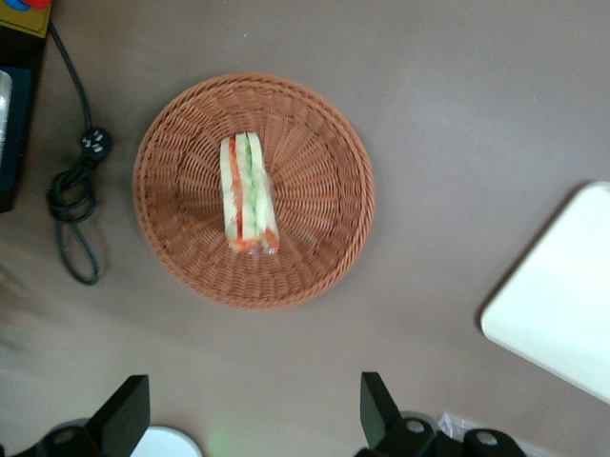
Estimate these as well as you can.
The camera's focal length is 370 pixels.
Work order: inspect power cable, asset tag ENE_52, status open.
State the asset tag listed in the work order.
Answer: ENE_52
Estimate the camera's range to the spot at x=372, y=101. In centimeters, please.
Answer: 46.3 cm
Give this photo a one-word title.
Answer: Sandwich
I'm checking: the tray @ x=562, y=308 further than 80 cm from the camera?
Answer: No
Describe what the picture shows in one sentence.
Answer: A wrapped sandwich lies in a round woven basket on a grey surface, with a coiled black cable to the left, a white object to the right and black gripper fingers at the bottom edge.
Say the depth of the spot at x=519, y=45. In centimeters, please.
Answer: 44.4 cm
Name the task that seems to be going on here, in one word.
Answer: Picking
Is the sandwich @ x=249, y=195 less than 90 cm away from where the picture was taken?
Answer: Yes
